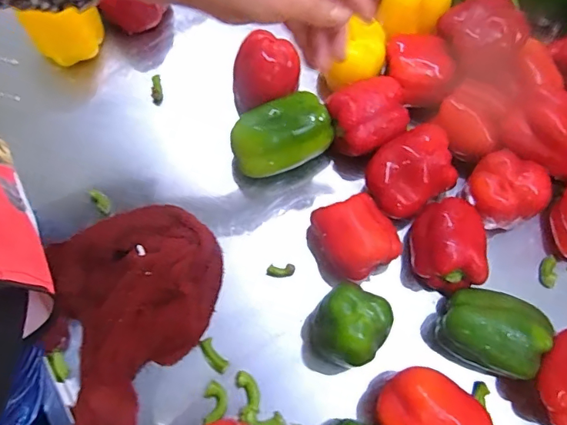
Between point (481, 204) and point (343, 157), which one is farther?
point (343, 157)

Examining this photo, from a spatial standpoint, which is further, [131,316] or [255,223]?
[255,223]

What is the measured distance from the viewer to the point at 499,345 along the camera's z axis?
43.6 centimetres

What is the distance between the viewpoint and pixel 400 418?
41.3 centimetres

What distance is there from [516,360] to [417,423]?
11.4 centimetres

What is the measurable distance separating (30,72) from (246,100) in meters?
0.292

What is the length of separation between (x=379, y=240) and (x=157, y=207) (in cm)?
23.4

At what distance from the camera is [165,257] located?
1.530 ft

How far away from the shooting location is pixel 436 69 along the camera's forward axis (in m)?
0.528

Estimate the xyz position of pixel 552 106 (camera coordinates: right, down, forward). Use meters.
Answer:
(0.270, -0.107, 0.467)

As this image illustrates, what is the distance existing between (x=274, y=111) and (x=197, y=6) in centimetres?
16.7

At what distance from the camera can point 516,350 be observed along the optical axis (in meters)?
0.433

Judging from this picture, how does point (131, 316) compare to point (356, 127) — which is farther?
point (356, 127)

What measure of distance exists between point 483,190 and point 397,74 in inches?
6.61

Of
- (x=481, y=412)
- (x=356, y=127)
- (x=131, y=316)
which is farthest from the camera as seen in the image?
(x=356, y=127)

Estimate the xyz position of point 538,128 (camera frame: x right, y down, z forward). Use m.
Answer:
(0.259, -0.085, 0.472)

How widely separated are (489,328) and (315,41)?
1.005 ft

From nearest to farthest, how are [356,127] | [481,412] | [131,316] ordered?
1. [481,412]
2. [131,316]
3. [356,127]

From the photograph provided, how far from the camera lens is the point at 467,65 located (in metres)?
0.557

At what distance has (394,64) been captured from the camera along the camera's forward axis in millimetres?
541

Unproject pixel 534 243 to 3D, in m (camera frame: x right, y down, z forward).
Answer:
(0.307, 0.038, 0.571)

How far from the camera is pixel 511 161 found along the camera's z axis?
1.562 feet

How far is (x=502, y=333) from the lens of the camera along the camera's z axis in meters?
0.435
